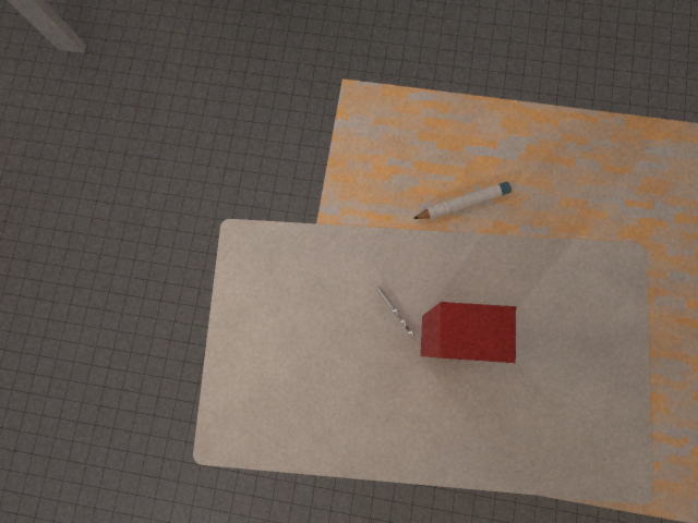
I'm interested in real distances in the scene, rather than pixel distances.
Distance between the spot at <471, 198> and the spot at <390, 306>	18.3 cm
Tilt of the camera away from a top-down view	10 degrees
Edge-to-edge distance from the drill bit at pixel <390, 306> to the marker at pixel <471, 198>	10.4 cm
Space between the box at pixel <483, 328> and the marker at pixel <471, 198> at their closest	13.2 cm
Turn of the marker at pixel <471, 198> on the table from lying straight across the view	18 degrees
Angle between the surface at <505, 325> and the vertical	90 degrees
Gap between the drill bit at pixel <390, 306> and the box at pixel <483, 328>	1.0 cm
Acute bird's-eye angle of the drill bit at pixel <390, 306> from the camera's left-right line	55 degrees
